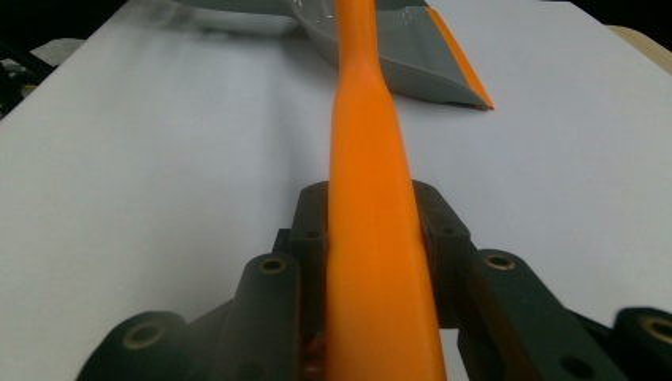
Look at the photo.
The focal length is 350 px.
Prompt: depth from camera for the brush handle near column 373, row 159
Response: 9.3 centimetres.

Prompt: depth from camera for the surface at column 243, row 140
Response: 19.8 centimetres.

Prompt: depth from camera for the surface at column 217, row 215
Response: 16.1 centimetres.

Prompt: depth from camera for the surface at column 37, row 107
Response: 20.4 centimetres.

